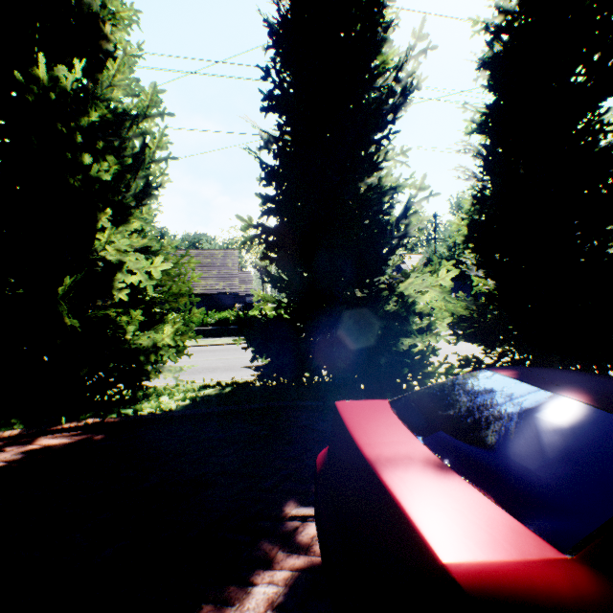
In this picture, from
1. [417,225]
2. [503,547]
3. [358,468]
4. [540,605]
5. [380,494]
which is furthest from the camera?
[417,225]

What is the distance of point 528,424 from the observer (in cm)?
155

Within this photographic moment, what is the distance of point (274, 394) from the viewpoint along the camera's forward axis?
19.4 ft

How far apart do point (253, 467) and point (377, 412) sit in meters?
2.05

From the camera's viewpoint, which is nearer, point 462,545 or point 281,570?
point 462,545

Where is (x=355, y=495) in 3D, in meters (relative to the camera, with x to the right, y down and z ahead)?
(0.25, 0.96, 1.55)

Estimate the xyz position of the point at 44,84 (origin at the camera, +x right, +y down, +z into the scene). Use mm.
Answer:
(-3996, -3383, 4676)

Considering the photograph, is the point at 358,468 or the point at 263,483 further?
the point at 263,483

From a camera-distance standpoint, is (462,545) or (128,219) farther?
(128,219)

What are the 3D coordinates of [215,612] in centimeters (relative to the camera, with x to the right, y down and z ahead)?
(-55, 182, 183)

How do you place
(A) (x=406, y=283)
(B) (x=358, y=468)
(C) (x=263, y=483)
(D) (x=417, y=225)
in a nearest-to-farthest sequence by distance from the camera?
1. (B) (x=358, y=468)
2. (C) (x=263, y=483)
3. (A) (x=406, y=283)
4. (D) (x=417, y=225)

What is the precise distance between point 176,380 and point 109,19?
6944 millimetres

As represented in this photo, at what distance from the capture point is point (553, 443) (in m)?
1.40

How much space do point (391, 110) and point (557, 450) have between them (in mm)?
7268

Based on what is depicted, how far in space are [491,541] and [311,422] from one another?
4.01 metres

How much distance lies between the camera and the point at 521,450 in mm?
1415

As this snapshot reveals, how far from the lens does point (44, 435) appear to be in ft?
13.0

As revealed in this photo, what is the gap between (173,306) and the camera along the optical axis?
23.2ft

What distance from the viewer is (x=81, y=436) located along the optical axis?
3979mm

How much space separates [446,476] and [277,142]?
721 cm

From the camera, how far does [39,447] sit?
3.64 m

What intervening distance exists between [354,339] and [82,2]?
724 cm

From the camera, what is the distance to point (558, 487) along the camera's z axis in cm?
121
